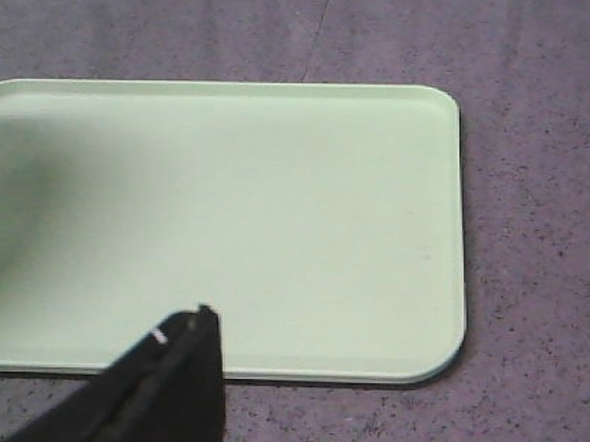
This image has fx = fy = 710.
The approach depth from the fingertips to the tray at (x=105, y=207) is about 31.7 centimetres.
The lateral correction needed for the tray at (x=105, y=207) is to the left.
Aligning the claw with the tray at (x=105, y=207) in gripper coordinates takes 18.9 centimetres to the left and 11.5 centimetres down.
